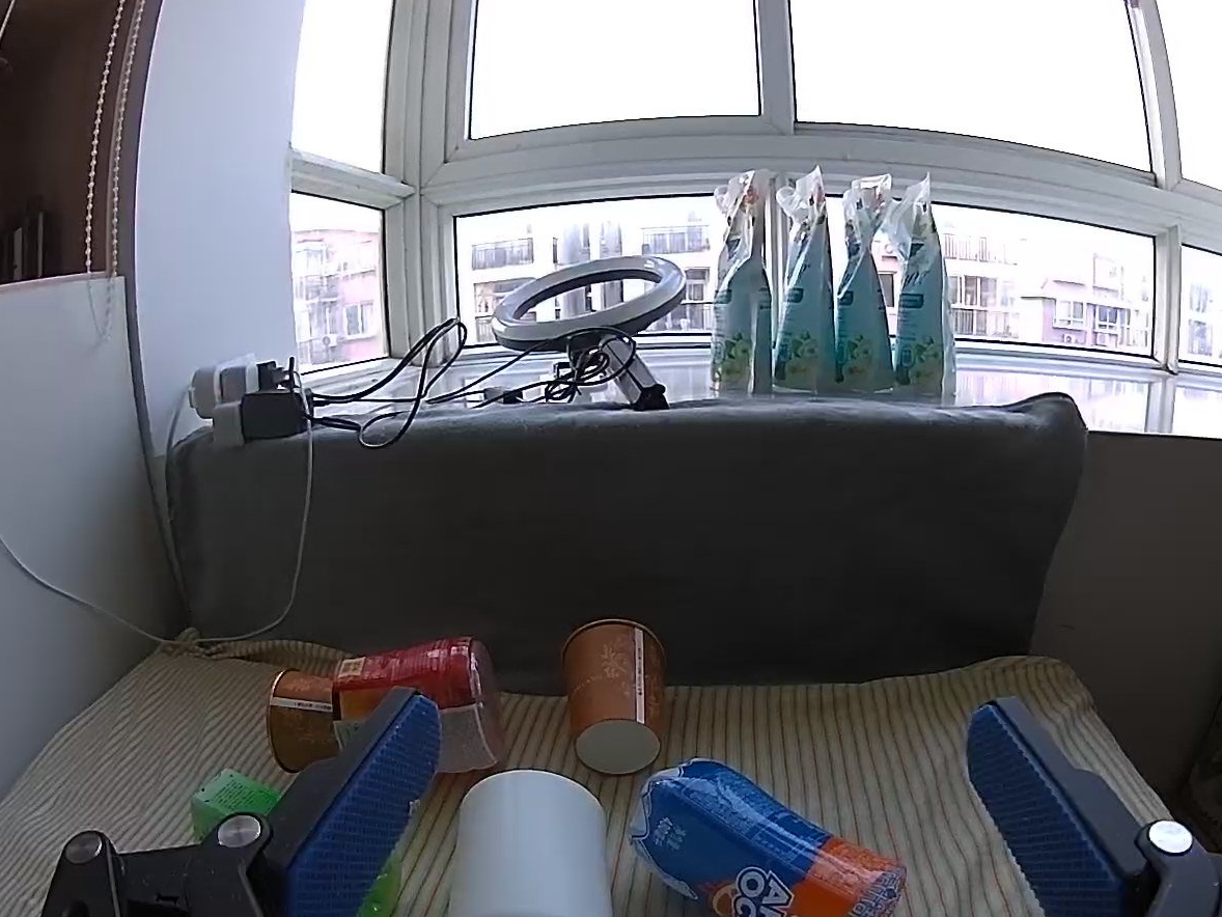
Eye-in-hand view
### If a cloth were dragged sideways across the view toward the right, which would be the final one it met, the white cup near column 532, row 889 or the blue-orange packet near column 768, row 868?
the blue-orange packet

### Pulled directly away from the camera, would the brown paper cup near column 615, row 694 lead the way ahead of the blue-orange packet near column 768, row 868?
yes

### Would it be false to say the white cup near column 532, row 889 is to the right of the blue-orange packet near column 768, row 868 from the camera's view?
yes

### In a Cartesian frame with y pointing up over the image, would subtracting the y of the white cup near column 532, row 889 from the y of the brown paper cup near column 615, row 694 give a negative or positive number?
positive

